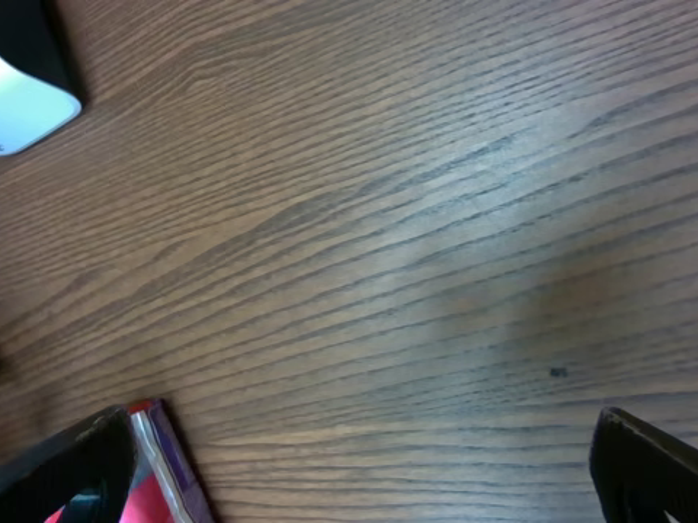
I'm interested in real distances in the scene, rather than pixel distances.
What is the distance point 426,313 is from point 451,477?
0.270 feet

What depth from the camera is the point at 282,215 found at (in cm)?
25.1

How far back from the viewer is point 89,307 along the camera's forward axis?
0.308 metres

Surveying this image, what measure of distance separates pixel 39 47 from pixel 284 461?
27.1cm

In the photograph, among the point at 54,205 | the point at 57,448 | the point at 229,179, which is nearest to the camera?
the point at 57,448

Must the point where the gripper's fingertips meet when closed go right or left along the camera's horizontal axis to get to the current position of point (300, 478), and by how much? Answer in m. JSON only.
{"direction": "left", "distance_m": 0.029}

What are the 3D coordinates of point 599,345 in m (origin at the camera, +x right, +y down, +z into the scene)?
(0.109, 0.036, 0.201)

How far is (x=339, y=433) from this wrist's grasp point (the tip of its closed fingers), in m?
0.166

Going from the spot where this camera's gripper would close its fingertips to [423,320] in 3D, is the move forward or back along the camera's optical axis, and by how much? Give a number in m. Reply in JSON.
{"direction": "forward", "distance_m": 0.133}

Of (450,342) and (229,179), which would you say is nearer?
(450,342)

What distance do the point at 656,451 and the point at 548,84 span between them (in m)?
0.168

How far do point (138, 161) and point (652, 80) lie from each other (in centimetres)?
26.6

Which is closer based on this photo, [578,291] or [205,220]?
[578,291]

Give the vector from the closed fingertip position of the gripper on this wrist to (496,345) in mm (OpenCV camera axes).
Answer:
(66, 4, 122)

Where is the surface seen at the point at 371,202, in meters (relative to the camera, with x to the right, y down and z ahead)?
(0.011, -0.029, 0.233)

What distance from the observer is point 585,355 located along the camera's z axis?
0.203m

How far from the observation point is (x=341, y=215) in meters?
0.239

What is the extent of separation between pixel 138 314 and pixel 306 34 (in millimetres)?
191

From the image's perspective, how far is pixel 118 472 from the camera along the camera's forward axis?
0.090 m

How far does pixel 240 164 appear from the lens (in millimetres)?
258

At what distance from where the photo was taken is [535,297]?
0.209 meters

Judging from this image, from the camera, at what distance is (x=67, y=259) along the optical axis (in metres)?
0.311

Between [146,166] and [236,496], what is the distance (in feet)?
0.663

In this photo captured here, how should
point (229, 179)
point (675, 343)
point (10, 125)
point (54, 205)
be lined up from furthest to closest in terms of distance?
point (54, 205) > point (10, 125) > point (229, 179) > point (675, 343)

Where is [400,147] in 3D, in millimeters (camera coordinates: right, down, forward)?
(25, -55, 225)

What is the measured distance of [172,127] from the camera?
27.2 cm
